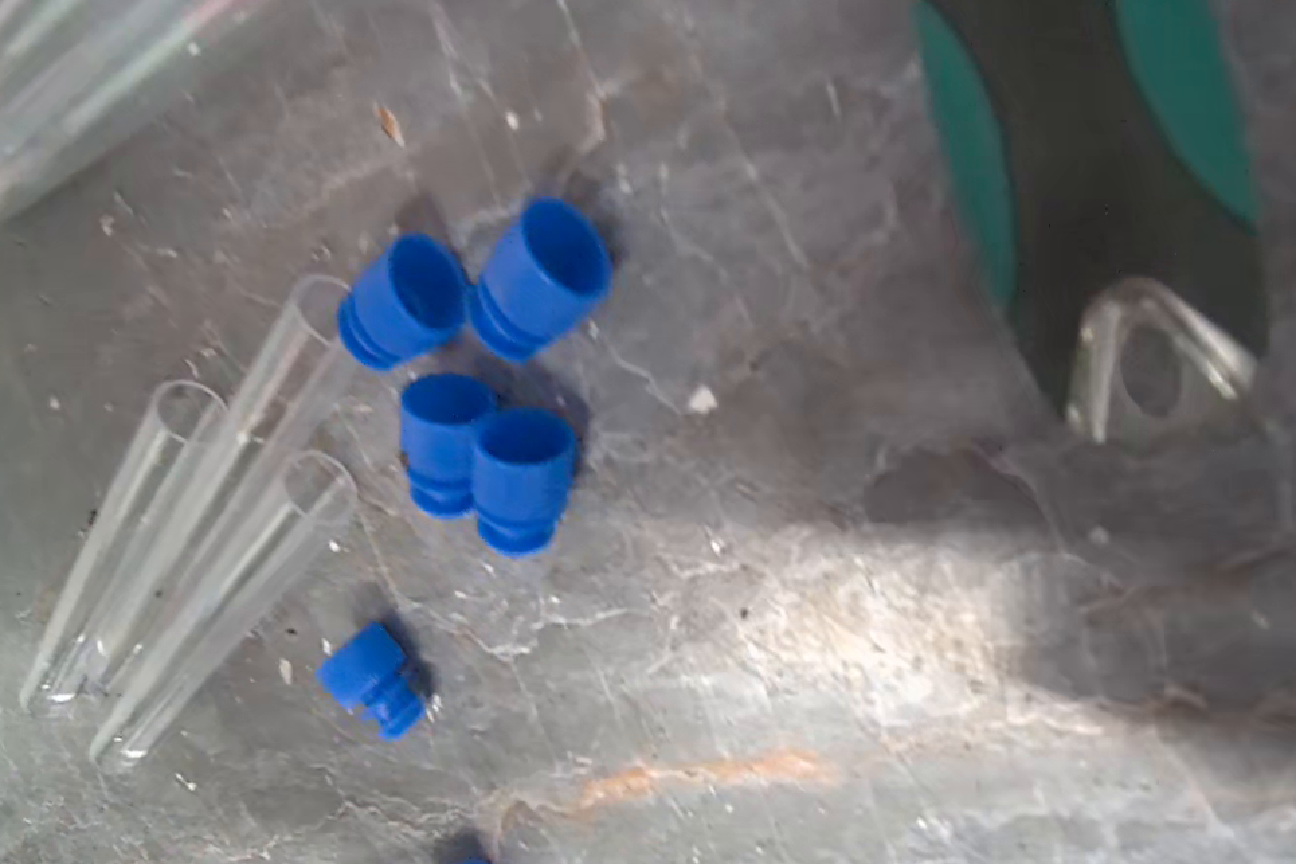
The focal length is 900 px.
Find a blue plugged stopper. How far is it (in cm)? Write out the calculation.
Position in the image: (367, 684)
Edges: (344, 645), (413, 726)
Span in the image = sqrt((413 - 344)^2 + (726 - 645)^2) = 106 px
Physical span: about 2.0 cm
Distance = focal length * physical span / span in the image = 900 * 2.0 / 106 = 17.0 cm
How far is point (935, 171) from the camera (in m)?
0.106
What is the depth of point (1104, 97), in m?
0.081
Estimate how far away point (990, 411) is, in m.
0.112
